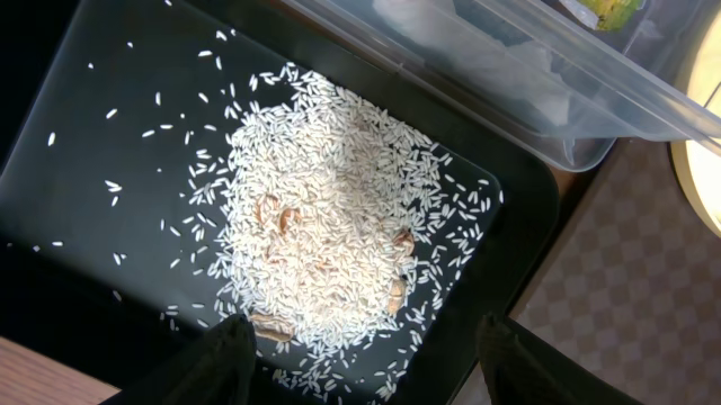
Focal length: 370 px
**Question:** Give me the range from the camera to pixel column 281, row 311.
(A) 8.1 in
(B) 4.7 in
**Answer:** A

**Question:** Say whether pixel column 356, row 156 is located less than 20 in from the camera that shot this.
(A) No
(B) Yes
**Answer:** B

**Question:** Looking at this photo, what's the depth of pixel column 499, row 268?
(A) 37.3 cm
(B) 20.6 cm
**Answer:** B

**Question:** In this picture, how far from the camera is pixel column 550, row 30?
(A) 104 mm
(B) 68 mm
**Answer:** A

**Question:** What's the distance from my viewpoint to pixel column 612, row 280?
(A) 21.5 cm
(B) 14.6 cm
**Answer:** A

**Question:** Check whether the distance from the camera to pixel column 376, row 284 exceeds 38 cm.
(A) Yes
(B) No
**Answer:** B

